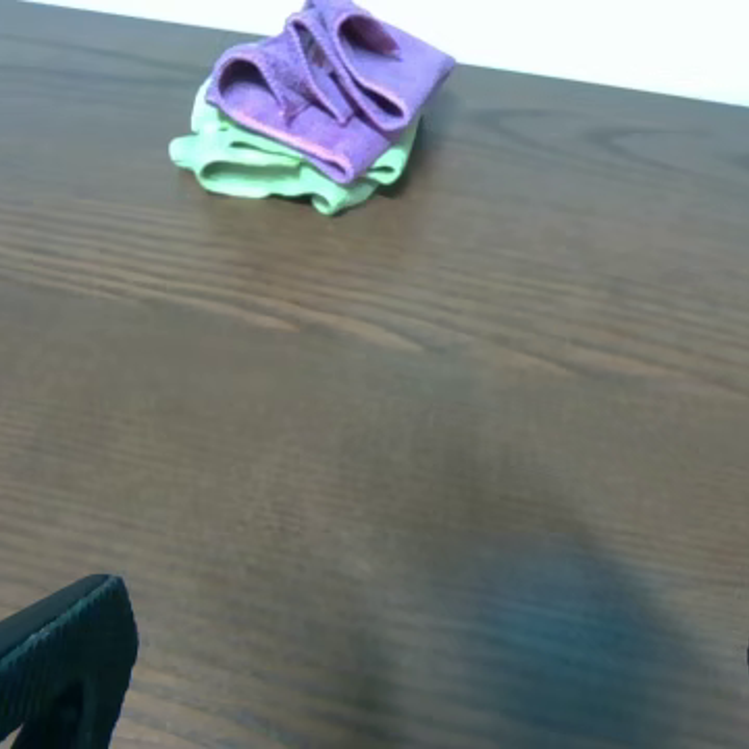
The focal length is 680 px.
**If I flick the lime-green cloth at x=246, y=167 sideways toward whichever left-or-right border of the image is farthest, does it go right or left?**
Right

**If this photo were mirrored left to right, would the part of the lime-green cloth at x=246, y=167 end up on the right half?**
Yes

